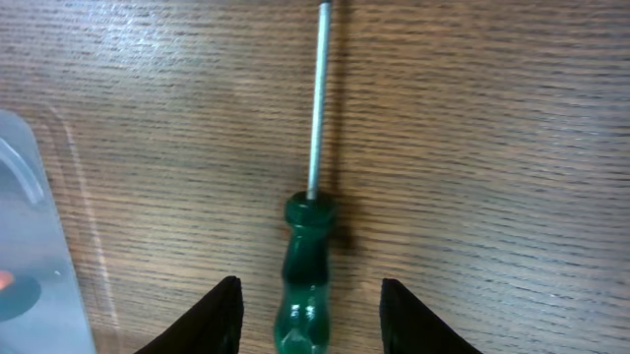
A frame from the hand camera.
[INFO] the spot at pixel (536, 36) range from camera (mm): 80
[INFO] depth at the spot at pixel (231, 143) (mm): 102
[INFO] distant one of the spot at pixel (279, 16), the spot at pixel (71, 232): spot at pixel (71, 232)
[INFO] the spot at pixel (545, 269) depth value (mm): 100
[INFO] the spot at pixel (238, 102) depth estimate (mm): 98
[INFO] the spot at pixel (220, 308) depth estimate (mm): 73
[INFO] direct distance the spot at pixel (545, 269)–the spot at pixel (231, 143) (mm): 108
